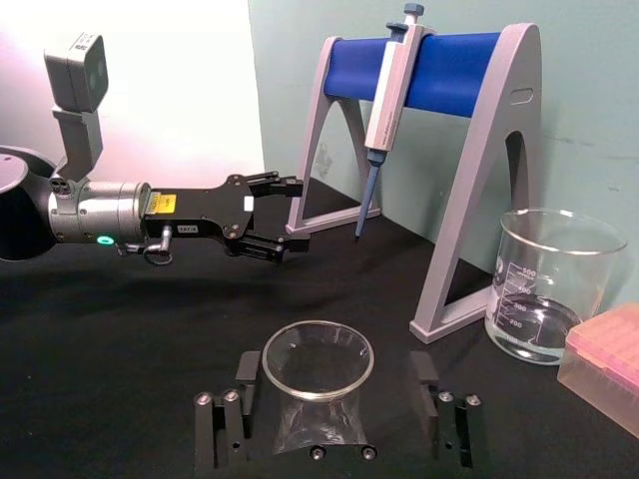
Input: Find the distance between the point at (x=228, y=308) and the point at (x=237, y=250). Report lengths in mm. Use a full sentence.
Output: As the crow flies, the point at (x=228, y=308) to the point at (x=237, y=250) is 107 mm.
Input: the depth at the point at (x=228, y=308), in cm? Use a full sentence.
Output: The point at (x=228, y=308) sits 43.3 cm from the camera.
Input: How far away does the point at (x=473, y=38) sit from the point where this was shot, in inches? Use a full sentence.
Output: Along the camera's viewing axis, the point at (x=473, y=38) is 13.0 in out.
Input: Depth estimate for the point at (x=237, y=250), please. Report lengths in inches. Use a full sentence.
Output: The point at (x=237, y=250) sits 13.9 in from the camera.
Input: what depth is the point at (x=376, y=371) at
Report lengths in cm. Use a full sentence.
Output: The distance between the lens and the point at (x=376, y=371) is 34.7 cm.
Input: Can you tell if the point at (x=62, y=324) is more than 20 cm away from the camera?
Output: yep
